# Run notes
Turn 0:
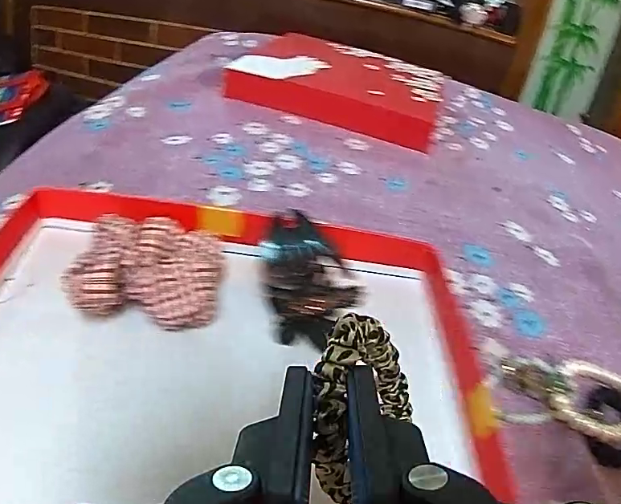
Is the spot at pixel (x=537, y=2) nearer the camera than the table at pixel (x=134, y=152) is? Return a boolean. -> False
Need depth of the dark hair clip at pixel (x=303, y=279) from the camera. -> 25.5 centimeters.
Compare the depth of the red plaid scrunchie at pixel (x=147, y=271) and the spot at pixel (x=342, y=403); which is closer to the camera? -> The spot at pixel (x=342, y=403).
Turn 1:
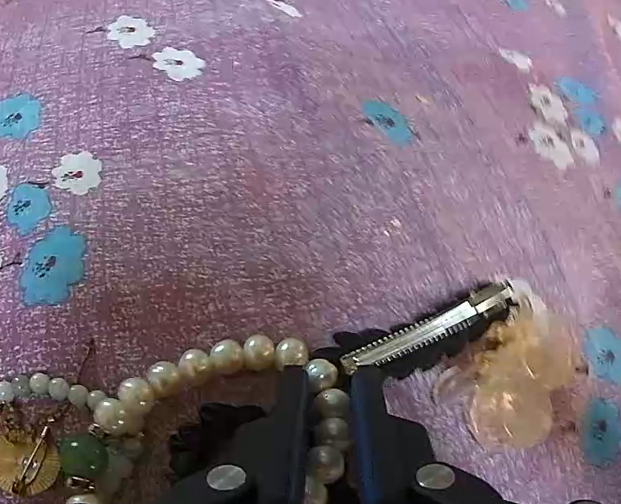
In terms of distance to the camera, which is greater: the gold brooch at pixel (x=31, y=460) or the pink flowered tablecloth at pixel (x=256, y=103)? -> The pink flowered tablecloth.
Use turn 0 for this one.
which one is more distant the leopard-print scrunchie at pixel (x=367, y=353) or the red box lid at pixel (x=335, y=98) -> The red box lid.
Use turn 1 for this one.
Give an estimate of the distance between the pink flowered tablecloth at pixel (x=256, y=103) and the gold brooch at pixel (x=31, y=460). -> 14.9 centimeters.
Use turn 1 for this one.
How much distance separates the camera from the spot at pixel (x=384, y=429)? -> 9.3 centimeters.
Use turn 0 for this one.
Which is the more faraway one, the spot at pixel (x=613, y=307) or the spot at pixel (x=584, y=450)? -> The spot at pixel (x=613, y=307).
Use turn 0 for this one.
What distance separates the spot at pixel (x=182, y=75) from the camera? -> 53.6 centimeters.
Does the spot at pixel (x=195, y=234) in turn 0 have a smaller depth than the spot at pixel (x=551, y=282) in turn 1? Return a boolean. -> False
